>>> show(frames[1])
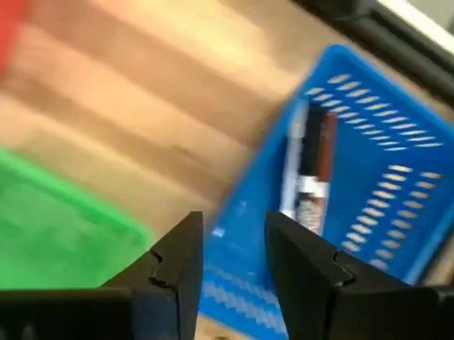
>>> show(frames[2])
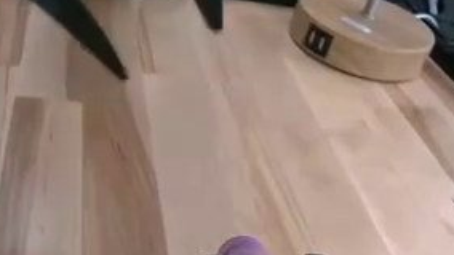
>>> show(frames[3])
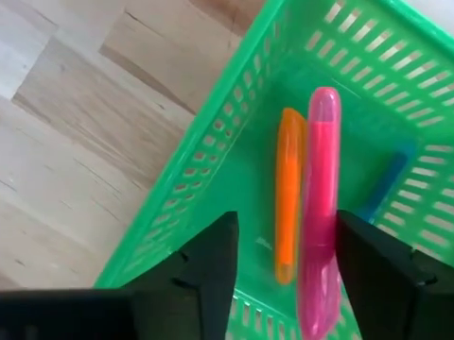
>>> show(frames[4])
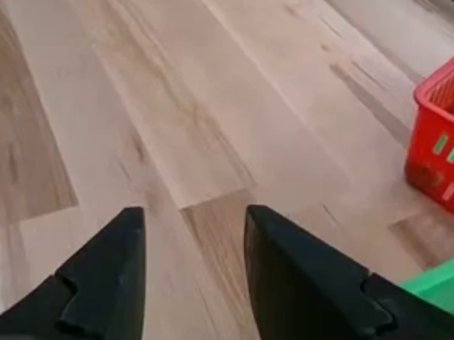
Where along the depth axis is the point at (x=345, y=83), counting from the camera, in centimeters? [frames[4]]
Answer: 33.5 cm
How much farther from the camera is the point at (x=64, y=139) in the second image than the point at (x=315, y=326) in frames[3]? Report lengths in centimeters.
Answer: 22.3 cm
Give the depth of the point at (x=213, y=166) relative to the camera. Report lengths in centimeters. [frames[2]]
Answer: 33.5 cm
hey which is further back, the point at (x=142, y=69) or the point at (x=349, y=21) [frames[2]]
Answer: the point at (x=349, y=21)
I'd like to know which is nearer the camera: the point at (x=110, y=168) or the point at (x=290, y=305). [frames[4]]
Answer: the point at (x=290, y=305)
